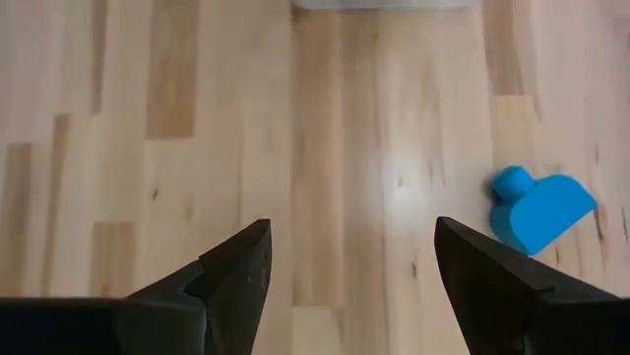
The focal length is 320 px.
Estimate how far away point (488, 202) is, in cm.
26.4
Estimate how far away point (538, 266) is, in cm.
7.1
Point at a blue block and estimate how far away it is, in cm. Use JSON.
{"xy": [540, 209], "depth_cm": 23.4}
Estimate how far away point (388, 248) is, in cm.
26.3
